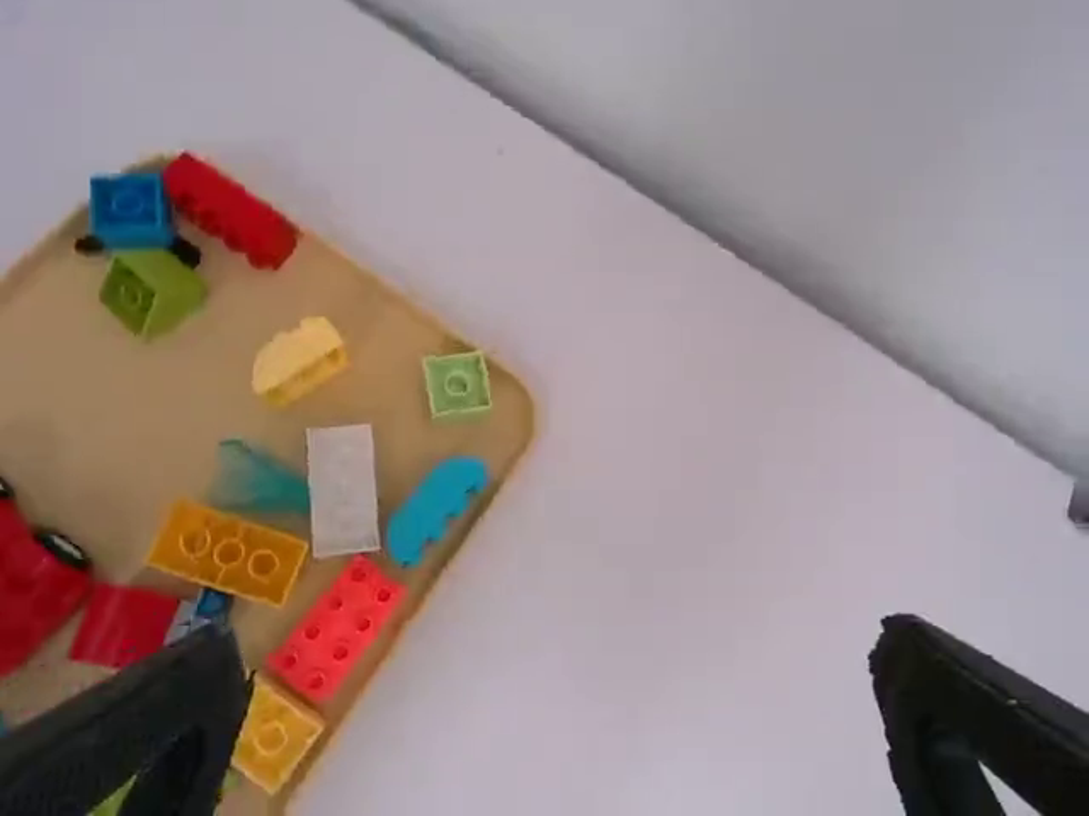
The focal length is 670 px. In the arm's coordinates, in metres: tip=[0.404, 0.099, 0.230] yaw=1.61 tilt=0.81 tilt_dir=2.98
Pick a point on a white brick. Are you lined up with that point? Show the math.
White brick: pixel (344, 490)
Going straight down, the gripper lands at: (457, 648)
Offset right in the image ≈ -0.060 m
Offset up in the image ≈ 0.074 m
Image right, in the arm's axes = (cos(yaw), sin(yaw)) = (cos(1.61), sin(1.61)) = (-0.039, 0.999)
Image up, in the arm's axes = (-sin(yaw), cos(yaw)) = (-0.999, -0.039)
Move = offset right * image right + offset up * image up = -0.060 * (-0.039, 0.999) + 0.074 * (-0.999, -0.039) = (-0.072, -0.063) m
Target = tip + move = (0.404, 0.099) + (-0.072, -0.063) = (0.332, 0.036) m
Distance to move = sqrt((-0.072)^2 + (-0.063)^2) = 0.096 m
Lined up (within 0.02 m)? 0.096 >= 0.02, so no
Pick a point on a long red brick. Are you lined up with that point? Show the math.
Long red brick: pixel (232, 208)
Going straight down, the gripper lands at: (457, 648)
Offset right in the image ≈ -0.127 m
Offset up in the image ≈ 0.215 m
Image right, in the arm's axes = (cos(yaw), sin(yaw)) = (cos(1.61), sin(1.61)) = (-0.039, 0.999)
Image up, in the arm's axes = (-sin(yaw), cos(yaw)) = (-0.999, -0.039)
Move = offset right * image right + offset up * image up = -0.127 * (-0.039, 0.999) + 0.215 * (-0.999, -0.039) = (-0.210, -0.135) m
Target = tip + move = (0.404, 0.099) + (-0.210, -0.135) = (0.194, -0.036) m
Distance to move = sqrt((-0.210)^2 + (-0.135)^2) = 0.250 m
Lined up (within 0.02 m)? 0.250 >= 0.02, so no
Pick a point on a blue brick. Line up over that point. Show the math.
Blue brick: pixel (131, 208)
Going straight down, the gripper lands at: (457, 648)
Offset right in the image ≈ -0.175 m
Offset up in the image ≈ 0.211 m
Image right, in the arm's axes = (cos(yaw), sin(yaw)) = (cos(1.61), sin(1.61)) = (-0.039, 0.999)
Image up, in the arm's axes = (-sin(yaw), cos(yaw)) = (-0.999, -0.039)
Move = offset right * image right + offset up * image up = -0.175 * (-0.039, 0.999) + 0.211 * (-0.999, -0.039) = (-0.204, -0.183) m
Target = tip + move = (0.404, 0.099) + (-0.204, -0.183) = (0.200, -0.084) m
Distance to move = sqrt((-0.204)^2 + (-0.183)^2) = 0.274 m
Already lined up (within 0.02 m)? 0.274 >= 0.02, so no
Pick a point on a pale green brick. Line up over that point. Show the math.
Pale green brick: pixel (455, 386)
Going straight down, the gripper lands at: (457, 648)
Offset right in the image ≈ -0.008 m
Offset up in the image ≈ 0.130 m
Image right, in the arm's axes = (cos(yaw), sin(yaw)) = (cos(1.61), sin(1.61)) = (-0.039, 0.999)
Image up, in the arm's axes = (-sin(yaw), cos(yaw)) = (-0.999, -0.039)
Move = offset right * image right + offset up * image up = -0.008 * (-0.039, 0.999) + 0.130 * (-0.999, -0.039) = (-0.130, -0.013) m
Target = tip + move = (0.404, 0.099) + (-0.130, -0.013) = (0.274, 0.086) m
Distance to move = sqrt((-0.130)^2 + (-0.013)^2) = 0.131 m
Already lined up (within 0.02 m)? 0.131 >= 0.02, so no
